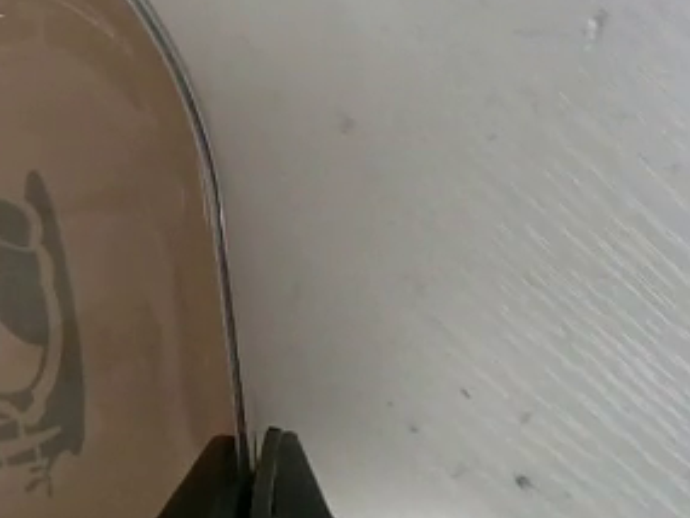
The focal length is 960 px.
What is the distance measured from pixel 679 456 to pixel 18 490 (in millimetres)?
117

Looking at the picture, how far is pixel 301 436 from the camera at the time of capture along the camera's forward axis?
0.543 feet

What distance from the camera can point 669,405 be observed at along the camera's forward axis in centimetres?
15.2

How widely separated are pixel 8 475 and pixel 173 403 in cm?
3.6

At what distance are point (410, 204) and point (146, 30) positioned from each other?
52 millimetres

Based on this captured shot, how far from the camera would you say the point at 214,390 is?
0.546 feet

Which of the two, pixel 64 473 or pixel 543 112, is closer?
pixel 543 112

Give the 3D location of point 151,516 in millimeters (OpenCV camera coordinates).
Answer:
(-36, 47, 171)

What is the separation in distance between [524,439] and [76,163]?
3.48 inches

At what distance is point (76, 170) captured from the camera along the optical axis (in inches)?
6.38

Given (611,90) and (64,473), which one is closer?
(611,90)

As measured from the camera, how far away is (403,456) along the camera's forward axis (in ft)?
0.534

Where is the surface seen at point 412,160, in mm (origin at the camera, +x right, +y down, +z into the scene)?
(11, -15, 155)

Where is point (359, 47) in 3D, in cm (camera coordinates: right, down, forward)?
(0.2, -3.3, 15.4)

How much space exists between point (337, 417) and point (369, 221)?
0.034 metres

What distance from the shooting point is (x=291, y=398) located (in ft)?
0.538

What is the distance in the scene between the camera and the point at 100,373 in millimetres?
168

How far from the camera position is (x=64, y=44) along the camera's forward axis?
161 mm

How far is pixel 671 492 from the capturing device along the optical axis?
0.154 m

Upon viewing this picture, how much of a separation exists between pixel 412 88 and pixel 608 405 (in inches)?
2.33
